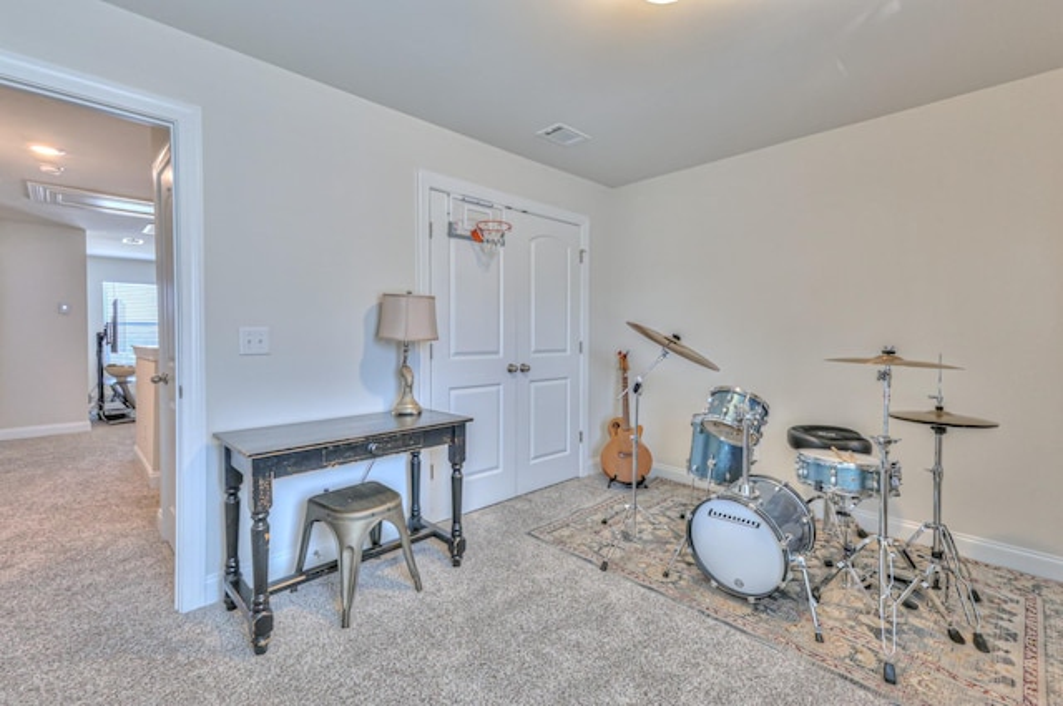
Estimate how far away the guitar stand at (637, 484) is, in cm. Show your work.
Edge pixels: (607, 481), (646, 481)
Physical size ≈ 30.4 cm
Size in pixels = 646 - 607 = 39 px
Focal length ≈ 480 px
Depth = focal length * physical size / size in pixels = 480 * 30.4 / 39 = 374.2 cm
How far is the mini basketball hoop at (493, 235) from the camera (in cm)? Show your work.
Edge pixels: (470, 230), (512, 230)
Physical size ≈ 28.5 cm
Size in pixels = 512 - 470 = 42 px
Depth = focal length * physical size / size in pixels = 480 * 28.5 / 42 = 325.7 cm
